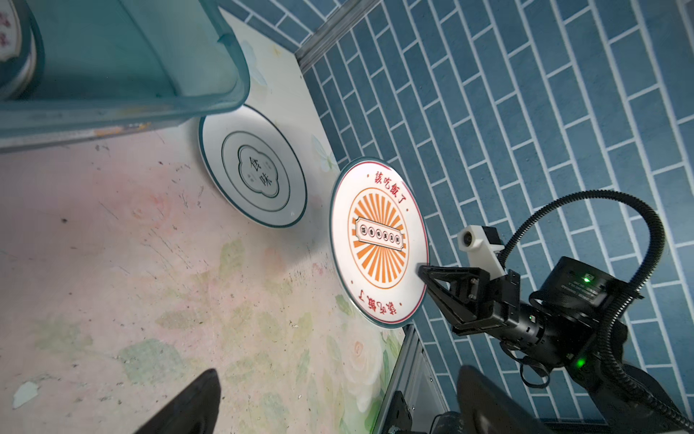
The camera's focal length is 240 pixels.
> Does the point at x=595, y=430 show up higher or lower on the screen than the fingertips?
lower
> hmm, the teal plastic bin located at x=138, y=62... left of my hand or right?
left
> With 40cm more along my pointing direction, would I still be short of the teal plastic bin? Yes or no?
no
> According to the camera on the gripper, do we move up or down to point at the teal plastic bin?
up
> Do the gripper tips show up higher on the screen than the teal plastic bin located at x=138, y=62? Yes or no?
no
